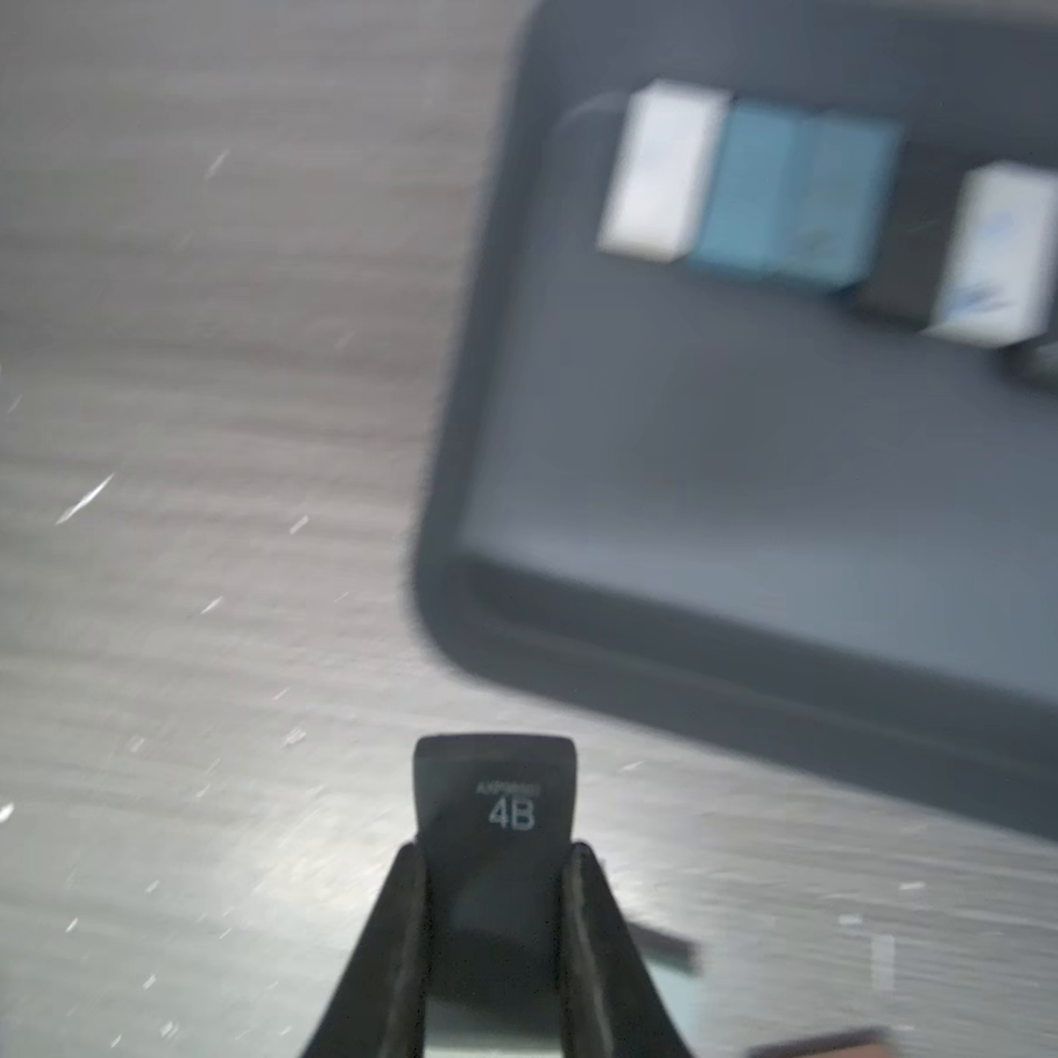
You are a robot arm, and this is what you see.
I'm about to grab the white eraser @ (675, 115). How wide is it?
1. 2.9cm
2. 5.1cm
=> 1.
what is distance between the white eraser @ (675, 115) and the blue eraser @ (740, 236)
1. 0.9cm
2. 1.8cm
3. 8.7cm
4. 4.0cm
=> 4.
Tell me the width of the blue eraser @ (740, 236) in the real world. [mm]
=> 23mm
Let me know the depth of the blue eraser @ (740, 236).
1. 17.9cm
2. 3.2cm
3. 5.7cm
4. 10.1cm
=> 1.
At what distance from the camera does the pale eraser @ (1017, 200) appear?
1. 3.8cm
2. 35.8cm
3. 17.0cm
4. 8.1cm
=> 3.
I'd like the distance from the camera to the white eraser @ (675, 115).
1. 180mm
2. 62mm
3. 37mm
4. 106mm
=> 1.
